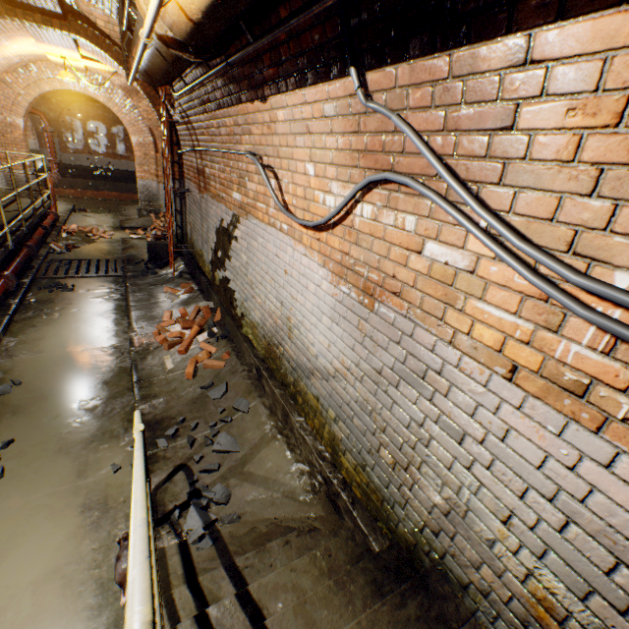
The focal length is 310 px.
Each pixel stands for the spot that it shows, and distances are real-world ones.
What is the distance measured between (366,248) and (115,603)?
10.0 ft

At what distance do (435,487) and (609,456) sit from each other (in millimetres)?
912

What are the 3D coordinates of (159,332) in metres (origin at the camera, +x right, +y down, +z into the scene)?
(-2.51, 0.29, 5.10)

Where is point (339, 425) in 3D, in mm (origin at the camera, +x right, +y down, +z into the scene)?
(206, 910, 2590)

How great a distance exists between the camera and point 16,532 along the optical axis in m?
2.55

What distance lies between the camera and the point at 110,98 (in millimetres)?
10797

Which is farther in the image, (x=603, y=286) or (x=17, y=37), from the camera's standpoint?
(x=17, y=37)

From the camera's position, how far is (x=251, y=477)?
2.97 meters

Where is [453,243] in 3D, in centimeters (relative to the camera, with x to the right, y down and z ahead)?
(65, -33, 147)

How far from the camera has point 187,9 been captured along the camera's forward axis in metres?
1.53

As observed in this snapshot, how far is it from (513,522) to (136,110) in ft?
47.9

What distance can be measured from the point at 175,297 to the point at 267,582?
5353mm

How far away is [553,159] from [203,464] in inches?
137

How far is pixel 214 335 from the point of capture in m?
4.84

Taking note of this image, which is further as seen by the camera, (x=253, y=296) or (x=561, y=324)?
(x=253, y=296)

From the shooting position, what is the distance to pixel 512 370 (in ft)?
4.33

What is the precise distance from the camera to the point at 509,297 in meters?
1.28

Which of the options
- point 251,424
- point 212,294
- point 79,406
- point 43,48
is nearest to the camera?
point 251,424

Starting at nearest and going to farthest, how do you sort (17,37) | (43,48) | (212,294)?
1. (212,294)
2. (17,37)
3. (43,48)

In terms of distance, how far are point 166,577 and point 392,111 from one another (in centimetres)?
315

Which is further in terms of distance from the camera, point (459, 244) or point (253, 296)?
point (253, 296)

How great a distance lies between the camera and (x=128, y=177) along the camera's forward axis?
23.6 metres

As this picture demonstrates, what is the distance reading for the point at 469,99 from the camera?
4.06 feet
